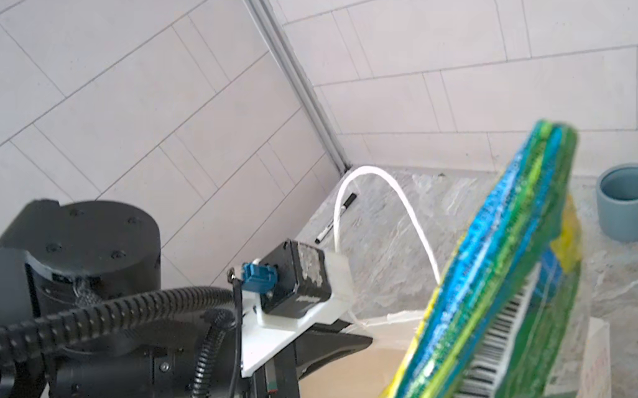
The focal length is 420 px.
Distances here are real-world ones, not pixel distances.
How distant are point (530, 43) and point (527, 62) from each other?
0.03 meters

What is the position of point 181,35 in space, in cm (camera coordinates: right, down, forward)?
(-24.0, -27.2, 81.7)

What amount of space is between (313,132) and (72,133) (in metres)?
0.48

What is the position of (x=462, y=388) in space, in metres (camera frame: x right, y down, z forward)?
(0.028, 0.034, 0.075)

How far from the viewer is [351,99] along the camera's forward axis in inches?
36.38

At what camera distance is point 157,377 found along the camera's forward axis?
0.899 feet

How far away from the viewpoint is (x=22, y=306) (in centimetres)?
22.1

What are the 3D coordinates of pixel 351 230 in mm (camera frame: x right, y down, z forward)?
(69, 65, 855)

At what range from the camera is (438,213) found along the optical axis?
764 millimetres

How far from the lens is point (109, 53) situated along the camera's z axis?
2.451ft

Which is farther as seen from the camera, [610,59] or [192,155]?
[192,155]

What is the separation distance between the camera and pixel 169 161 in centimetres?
81.8

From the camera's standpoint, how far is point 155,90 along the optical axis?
0.80 meters

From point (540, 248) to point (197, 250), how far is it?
83.8cm

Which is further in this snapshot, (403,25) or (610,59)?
(403,25)

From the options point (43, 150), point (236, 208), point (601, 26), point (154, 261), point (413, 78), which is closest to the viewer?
point (154, 261)

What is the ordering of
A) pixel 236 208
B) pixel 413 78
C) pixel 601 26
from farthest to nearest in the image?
pixel 236 208 > pixel 413 78 > pixel 601 26

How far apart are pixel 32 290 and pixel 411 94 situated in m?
0.71

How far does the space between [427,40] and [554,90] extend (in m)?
0.22

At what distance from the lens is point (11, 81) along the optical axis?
0.67 metres

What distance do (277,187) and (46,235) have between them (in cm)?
74.8

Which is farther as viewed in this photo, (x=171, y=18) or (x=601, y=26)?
(x=171, y=18)

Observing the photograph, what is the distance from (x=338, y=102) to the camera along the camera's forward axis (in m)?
0.96
